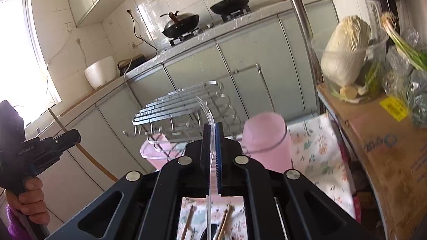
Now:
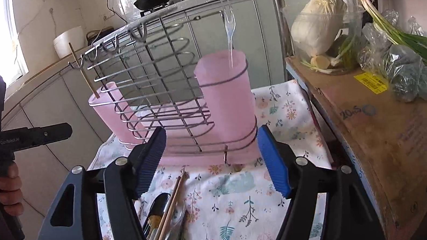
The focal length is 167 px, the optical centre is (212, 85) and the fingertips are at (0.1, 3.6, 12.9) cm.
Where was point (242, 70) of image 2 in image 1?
[282, 136]
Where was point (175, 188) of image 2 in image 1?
[223, 220]
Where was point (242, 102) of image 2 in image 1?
[282, 162]
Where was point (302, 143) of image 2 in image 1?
[330, 177]
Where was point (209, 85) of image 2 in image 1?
[255, 152]
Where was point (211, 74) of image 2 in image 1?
[256, 140]
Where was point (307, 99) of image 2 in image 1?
[337, 131]
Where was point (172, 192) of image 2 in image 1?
[220, 223]
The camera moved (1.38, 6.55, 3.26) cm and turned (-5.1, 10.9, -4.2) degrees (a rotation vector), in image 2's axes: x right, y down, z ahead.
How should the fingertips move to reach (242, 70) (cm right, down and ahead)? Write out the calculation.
In image 1: (282, 136)
Lens distortion: too large to triangulate
Depth ~ 16.8 cm
Right of the camera = (x - centre x) * depth / focal length = (242 - 212) * 16.8 / 167 = 3.0 cm
Down from the camera = (y - centre y) * depth / focal length = (70 - 85) * 16.8 / 167 = -1.5 cm
From the fingertips = (right, down, depth) - fingertips = (3.0, -1.5, 16.8) - (0.1, 3.6, 12.9) = (2.9, -5.1, 3.9) cm
Between the fingers? no
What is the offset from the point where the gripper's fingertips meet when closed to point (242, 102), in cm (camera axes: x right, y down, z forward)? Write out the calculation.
In image 1: (282, 162)
Lens distortion: too large to triangulate
Depth ~ 18.7 cm
Right of the camera = (x - centre x) * depth / focal length = (242 - 212) * 18.7 / 167 = 3.4 cm
Down from the camera = (y - centre y) * depth / focal length = (102 - 85) * 18.7 / 167 = 1.9 cm
From the fingertips = (right, down, depth) - fingertips = (3.4, 1.9, 18.7) - (0.1, 3.6, 12.9) = (3.3, -1.7, 5.8) cm
Between the fingers? no
